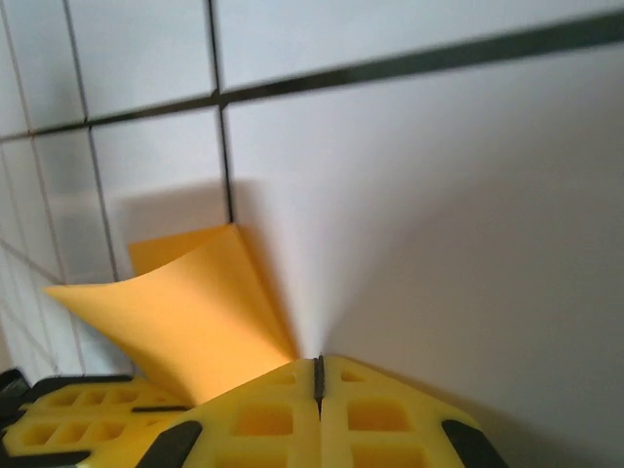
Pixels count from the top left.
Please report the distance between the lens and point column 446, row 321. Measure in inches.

2.8 in

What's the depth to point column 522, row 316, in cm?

6.1 cm

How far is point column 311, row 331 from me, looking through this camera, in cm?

9.7 cm

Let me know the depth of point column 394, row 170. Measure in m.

0.071 m

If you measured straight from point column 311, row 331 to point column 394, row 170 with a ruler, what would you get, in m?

0.047 m

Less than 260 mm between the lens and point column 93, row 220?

yes

